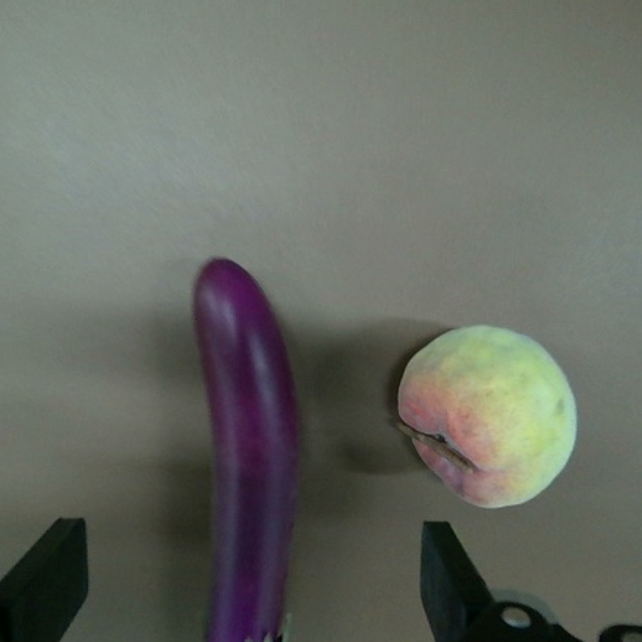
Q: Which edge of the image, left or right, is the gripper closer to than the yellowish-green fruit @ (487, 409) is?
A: Left.
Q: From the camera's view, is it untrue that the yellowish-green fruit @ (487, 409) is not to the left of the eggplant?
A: No.
